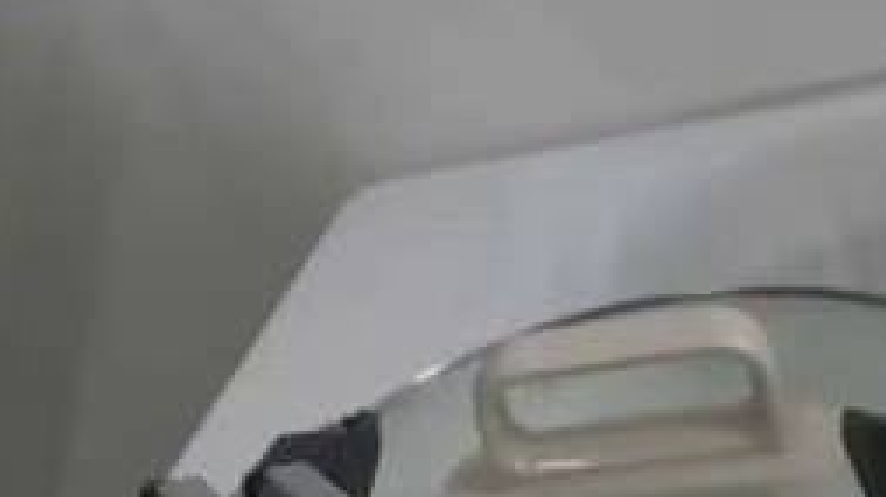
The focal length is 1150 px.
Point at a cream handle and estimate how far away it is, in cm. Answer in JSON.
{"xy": [639, 341], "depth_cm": 32.1}
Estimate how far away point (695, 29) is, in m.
0.682
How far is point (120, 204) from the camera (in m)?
0.760
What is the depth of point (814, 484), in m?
0.331
